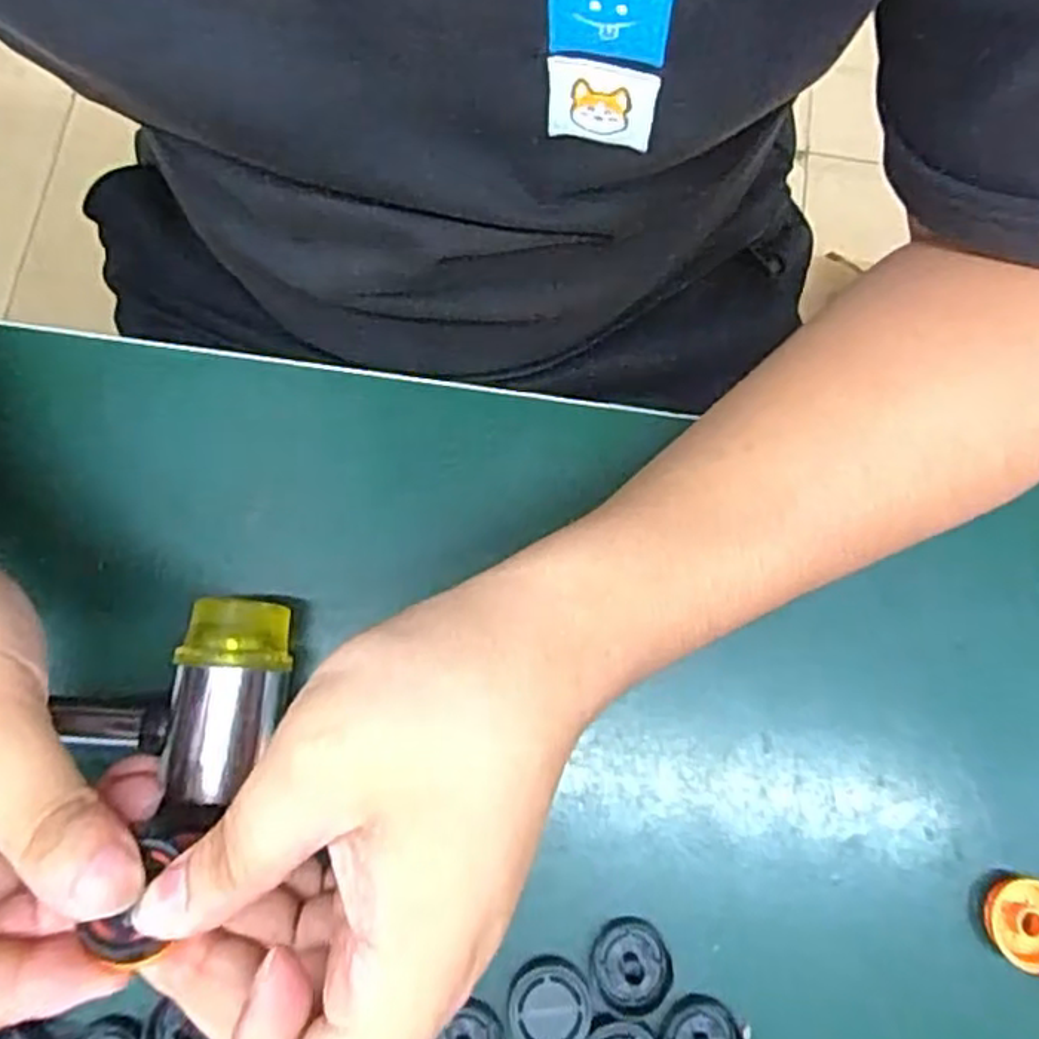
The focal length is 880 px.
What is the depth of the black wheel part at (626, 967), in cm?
27.5
